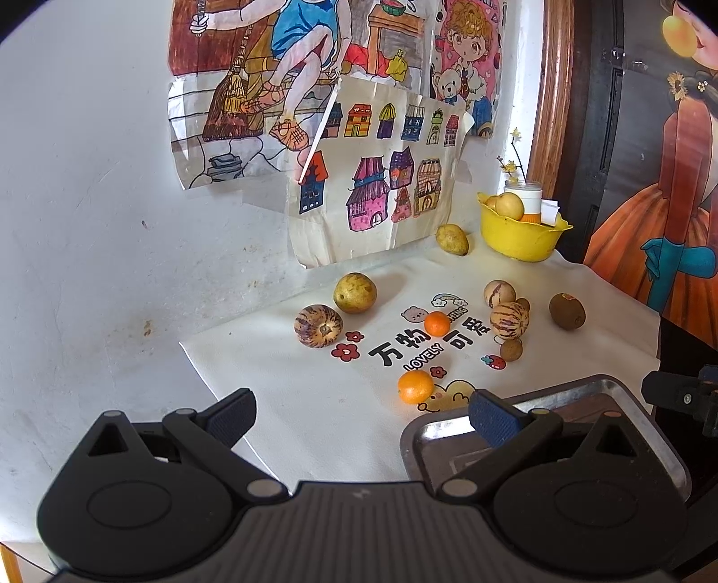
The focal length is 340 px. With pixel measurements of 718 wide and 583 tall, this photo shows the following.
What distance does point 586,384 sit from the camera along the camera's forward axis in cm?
32.6

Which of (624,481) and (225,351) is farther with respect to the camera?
(225,351)

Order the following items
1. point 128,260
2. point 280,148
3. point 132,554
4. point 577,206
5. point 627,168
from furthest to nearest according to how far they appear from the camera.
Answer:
point 577,206 → point 627,168 → point 280,148 → point 128,260 → point 132,554

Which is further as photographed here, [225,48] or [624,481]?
[225,48]

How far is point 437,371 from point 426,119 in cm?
39.8

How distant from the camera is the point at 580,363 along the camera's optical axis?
0.388 metres

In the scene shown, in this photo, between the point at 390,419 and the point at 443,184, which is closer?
the point at 390,419

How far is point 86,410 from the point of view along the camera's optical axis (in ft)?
0.981

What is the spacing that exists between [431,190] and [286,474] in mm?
515

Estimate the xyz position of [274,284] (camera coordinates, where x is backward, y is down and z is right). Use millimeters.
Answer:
(-440, -37, -119)

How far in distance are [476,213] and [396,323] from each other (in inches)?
17.33

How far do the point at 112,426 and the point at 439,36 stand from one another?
24.68 inches

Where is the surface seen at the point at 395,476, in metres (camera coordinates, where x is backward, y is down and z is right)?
(-0.253, 0.137, 0.027)

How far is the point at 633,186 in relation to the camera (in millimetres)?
640

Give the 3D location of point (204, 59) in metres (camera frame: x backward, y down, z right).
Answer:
(-0.228, -0.245, -0.153)

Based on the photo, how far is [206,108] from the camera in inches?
10.32

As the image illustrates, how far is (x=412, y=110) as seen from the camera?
445 millimetres

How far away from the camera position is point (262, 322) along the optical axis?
41.0 centimetres

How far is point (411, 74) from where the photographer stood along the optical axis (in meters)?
0.410

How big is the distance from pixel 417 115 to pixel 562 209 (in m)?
0.630

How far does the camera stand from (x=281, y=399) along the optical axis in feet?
1.029

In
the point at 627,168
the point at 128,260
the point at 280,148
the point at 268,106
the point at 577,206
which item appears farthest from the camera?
the point at 577,206

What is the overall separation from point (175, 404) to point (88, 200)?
291 mm
